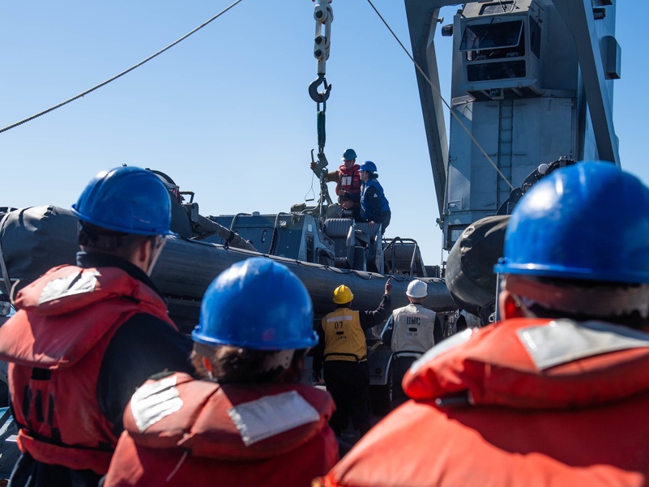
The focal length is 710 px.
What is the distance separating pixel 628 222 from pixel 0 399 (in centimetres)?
553

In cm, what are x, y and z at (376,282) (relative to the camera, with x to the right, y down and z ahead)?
(66, 50, 900)

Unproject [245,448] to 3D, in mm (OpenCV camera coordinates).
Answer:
(-152, 393, 1359)

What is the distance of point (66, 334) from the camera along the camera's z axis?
197 cm

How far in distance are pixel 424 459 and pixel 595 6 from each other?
58.3ft

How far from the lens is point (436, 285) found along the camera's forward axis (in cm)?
1067

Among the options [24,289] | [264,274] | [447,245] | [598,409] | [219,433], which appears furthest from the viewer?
[447,245]

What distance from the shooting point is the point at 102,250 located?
227 centimetres

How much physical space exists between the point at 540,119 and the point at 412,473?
1545 centimetres

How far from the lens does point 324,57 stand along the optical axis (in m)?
8.40

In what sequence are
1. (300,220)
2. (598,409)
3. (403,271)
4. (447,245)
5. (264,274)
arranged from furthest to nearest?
(447,245) → (403,271) → (300,220) → (264,274) → (598,409)

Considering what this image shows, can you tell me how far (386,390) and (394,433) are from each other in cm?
690

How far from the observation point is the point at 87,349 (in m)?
1.93

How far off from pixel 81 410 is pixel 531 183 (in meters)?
3.85

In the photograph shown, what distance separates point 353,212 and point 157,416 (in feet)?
35.0

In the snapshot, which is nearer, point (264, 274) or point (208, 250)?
point (264, 274)

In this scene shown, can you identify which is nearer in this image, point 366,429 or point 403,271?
point 366,429

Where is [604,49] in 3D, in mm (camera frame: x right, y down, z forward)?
(6857, -4751, 17147)

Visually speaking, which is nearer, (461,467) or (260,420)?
(461,467)

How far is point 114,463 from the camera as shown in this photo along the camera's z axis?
152cm

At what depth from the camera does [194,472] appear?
55.5 inches

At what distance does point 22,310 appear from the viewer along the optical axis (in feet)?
7.35

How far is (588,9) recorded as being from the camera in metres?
14.2
